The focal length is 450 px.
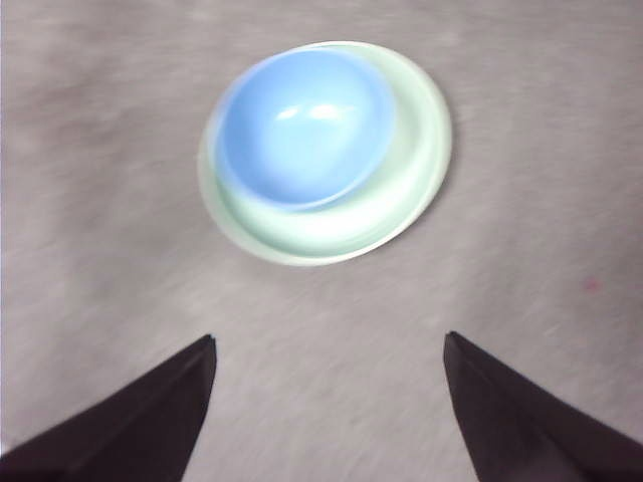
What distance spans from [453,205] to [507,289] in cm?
7.7

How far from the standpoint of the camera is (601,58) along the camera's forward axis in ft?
1.25

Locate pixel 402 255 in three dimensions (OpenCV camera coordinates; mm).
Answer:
(58, 13, 357)

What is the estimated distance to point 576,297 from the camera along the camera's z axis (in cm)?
32.6

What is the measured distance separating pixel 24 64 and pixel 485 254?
0.52 meters

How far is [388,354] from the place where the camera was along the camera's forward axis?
0.34 metres

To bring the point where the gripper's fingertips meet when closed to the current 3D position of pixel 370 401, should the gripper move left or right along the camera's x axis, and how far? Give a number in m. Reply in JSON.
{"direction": "right", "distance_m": 0.028}

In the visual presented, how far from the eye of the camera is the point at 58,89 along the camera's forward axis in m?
0.47

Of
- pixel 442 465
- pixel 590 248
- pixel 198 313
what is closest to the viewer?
pixel 442 465

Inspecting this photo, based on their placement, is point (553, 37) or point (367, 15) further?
point (367, 15)

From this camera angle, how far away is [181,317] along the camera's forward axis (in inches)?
14.62

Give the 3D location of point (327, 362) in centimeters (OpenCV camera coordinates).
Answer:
(-0.2, 9.2, 34.1)

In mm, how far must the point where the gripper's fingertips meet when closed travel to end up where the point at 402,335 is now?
225

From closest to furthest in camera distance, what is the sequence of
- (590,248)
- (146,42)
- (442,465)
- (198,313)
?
(442,465)
(590,248)
(198,313)
(146,42)

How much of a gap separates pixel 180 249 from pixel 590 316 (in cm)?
32.3

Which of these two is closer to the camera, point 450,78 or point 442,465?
point 442,465

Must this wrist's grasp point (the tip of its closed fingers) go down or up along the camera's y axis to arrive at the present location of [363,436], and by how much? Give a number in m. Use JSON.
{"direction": "down", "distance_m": 0.109}

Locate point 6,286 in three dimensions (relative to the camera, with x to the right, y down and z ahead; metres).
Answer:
(-0.290, 0.042, 0.408)

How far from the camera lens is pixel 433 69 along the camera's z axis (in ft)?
1.33

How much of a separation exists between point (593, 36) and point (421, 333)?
29.6 centimetres

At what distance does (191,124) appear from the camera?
1.416 ft

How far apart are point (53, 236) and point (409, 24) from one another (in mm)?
383

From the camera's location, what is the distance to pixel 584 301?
32.4 centimetres

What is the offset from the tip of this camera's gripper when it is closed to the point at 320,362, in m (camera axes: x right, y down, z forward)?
(-0.007, 0.063, 0.218)

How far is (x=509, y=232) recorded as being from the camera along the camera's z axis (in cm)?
34.8

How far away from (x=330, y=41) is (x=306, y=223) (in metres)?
0.19

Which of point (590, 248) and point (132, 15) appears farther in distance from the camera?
point (132, 15)
